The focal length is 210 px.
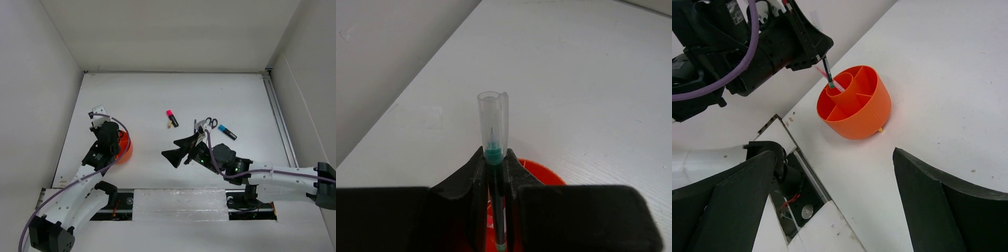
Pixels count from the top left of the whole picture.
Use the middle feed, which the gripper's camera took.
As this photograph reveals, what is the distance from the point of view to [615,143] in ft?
1.086

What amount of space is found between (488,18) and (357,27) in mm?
254

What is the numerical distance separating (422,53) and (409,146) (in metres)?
0.199

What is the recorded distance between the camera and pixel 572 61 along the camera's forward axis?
0.398 meters

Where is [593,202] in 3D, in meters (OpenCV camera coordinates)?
(0.014, 0.012, 0.032)

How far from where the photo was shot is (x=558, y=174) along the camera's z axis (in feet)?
1.029

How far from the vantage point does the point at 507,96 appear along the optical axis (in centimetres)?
36.4

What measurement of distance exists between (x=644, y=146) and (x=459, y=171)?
1.110 ft

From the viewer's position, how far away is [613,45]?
1.352 feet

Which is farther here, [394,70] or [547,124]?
[394,70]

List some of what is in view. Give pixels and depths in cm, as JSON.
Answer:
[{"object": "dark pen", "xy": [494, 173], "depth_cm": 11.0}]

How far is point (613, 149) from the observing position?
327 millimetres

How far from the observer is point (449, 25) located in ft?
1.460

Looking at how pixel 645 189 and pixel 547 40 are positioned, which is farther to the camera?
pixel 547 40

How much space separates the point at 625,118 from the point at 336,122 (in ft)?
1.573

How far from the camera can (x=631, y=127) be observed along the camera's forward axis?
0.341 meters

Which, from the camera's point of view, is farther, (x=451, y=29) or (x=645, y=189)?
(x=451, y=29)

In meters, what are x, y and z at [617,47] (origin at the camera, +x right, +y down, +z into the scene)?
(0.224, -0.163, 0.409)
